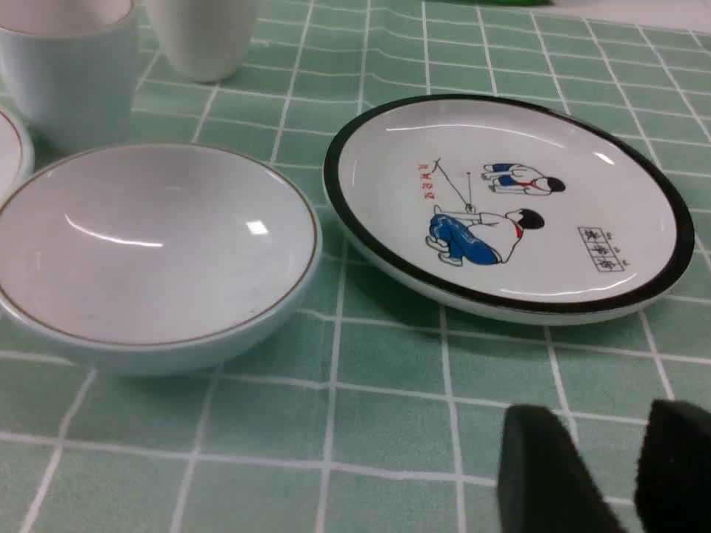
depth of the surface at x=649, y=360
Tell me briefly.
Depth: 33.5 cm.

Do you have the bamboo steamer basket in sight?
No

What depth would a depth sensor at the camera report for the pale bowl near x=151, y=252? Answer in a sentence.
Its depth is about 30.8 cm.

